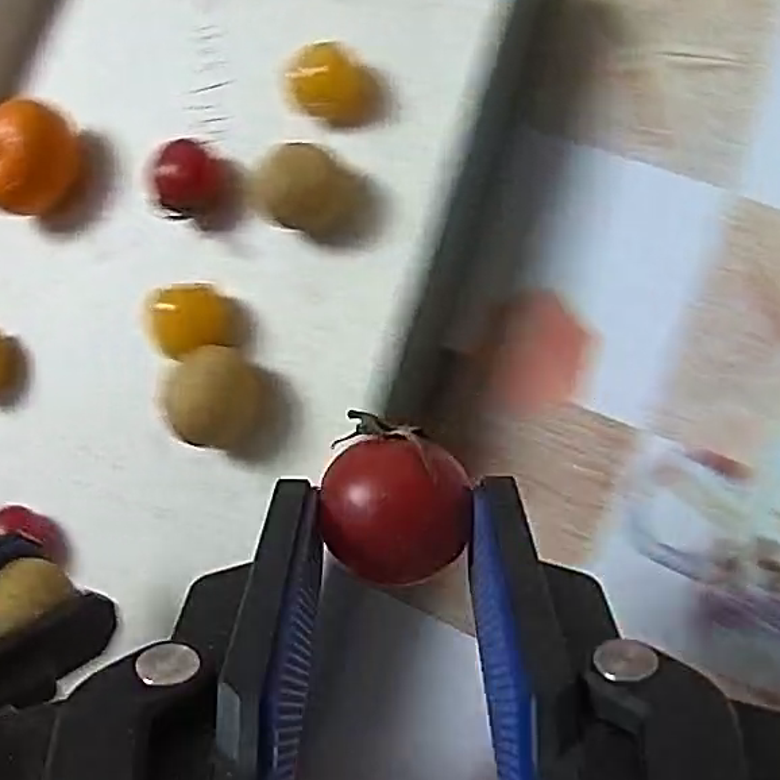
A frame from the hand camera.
- For a two-finger grasp, how wide is the tan round fruit seen at (211, 390), in inches? No need to be exact.
- 1 inch.
- please estimate depth for the red cherry tomato seen at (392, 487)
Answer in inches. No need to be exact.
- 4 inches.
- Estimate the camera's range to the tan round fruit seen at (211, 390). Answer in inches. No need to be exact.
- 8 inches.
